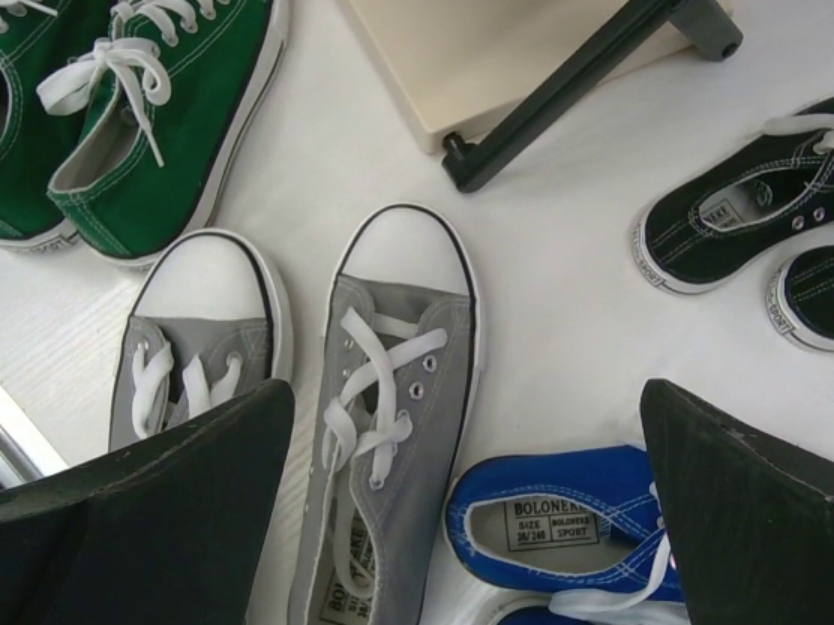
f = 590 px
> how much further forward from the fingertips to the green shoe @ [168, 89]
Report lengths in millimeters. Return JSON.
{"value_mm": 186}
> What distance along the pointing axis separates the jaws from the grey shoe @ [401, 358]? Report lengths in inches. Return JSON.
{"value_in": 3.4}
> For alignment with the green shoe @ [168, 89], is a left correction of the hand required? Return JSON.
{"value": true}
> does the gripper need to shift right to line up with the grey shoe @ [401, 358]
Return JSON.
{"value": false}
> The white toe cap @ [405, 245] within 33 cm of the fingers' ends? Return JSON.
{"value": true}
